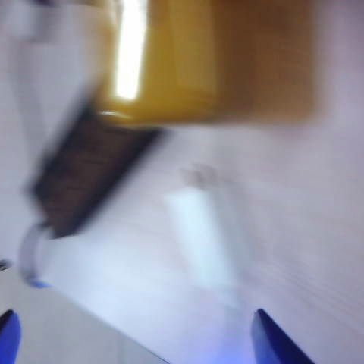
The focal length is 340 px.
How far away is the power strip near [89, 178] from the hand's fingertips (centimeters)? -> Something like 23.7 cm.
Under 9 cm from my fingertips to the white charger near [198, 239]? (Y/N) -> N.
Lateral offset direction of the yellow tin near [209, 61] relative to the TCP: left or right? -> Confirmed: right.
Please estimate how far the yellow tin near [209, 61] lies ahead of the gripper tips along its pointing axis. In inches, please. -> Roughly 2.5 in.
